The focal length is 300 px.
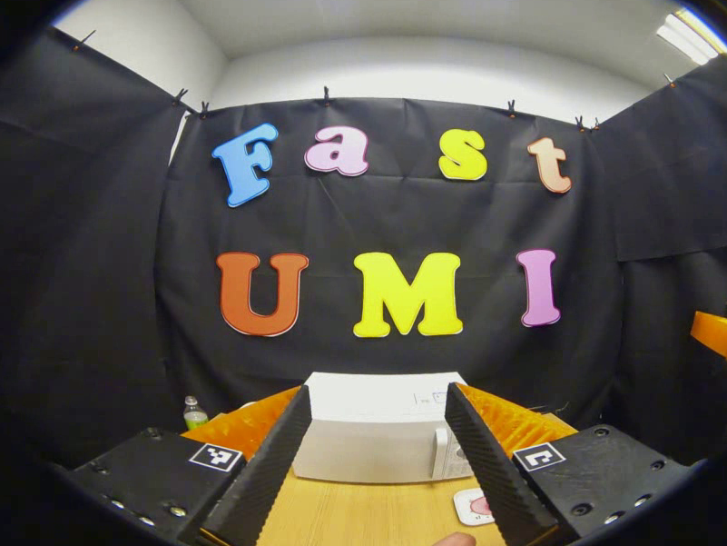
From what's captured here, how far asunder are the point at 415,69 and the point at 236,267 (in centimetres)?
118.3

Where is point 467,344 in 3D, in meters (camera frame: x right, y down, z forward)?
(0.317, 0.254, 0.826)

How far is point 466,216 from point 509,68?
1.096 meters

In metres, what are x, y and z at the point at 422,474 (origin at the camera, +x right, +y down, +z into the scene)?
(0.106, 0.457, 0.435)

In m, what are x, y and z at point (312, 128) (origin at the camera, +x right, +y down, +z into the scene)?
(-0.196, -0.595, 0.932)

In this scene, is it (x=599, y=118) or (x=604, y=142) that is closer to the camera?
(x=604, y=142)

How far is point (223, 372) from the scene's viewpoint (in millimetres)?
827

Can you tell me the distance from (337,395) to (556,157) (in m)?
1.174

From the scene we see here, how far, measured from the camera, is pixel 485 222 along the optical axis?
2.883 ft

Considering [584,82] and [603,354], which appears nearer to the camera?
[603,354]

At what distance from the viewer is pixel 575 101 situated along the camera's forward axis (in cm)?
92.8

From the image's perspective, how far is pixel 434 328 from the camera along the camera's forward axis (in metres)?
0.846

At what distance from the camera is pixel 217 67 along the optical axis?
1.042 meters

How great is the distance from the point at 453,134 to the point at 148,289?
48.44 inches

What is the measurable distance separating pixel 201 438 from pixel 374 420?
0.448 metres

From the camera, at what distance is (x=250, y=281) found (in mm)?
862

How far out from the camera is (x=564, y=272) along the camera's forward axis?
0.824 metres

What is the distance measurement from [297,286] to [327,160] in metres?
0.492

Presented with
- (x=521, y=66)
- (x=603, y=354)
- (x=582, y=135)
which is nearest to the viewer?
(x=603, y=354)

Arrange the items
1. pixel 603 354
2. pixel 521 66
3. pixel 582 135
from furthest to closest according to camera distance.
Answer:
pixel 521 66 > pixel 582 135 > pixel 603 354

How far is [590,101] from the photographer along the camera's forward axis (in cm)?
92.6

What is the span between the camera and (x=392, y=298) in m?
0.864

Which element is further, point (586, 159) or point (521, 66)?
point (521, 66)
